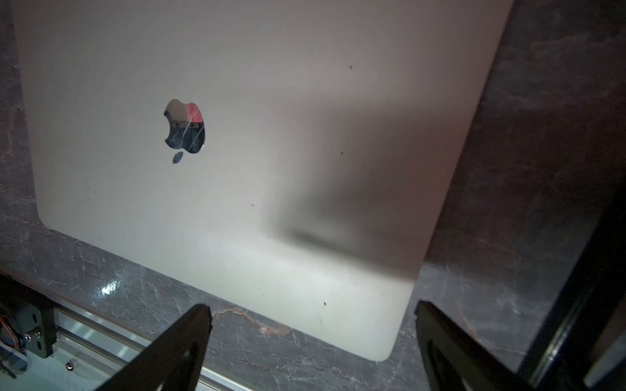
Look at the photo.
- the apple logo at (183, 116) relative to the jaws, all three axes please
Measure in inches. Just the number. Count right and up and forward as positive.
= (-3.2, 2.6, 3.1)
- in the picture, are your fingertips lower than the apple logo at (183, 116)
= yes
